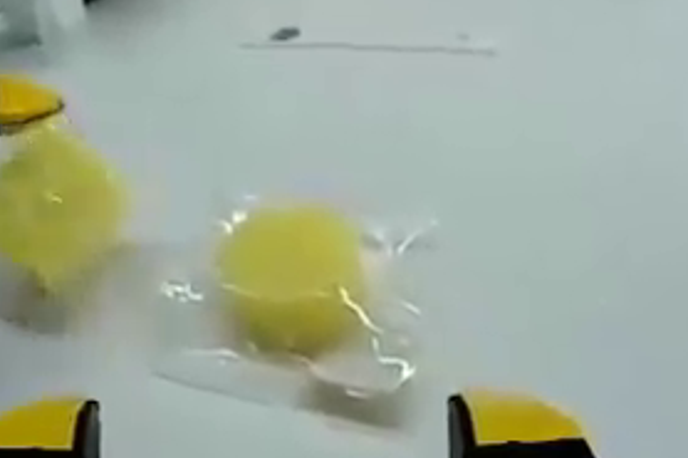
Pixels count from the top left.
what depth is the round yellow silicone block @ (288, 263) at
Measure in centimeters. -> 26.9
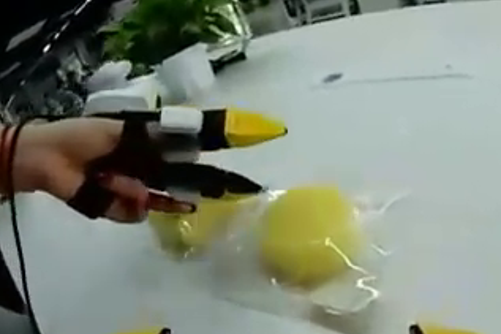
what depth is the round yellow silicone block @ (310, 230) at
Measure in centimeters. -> 24.5
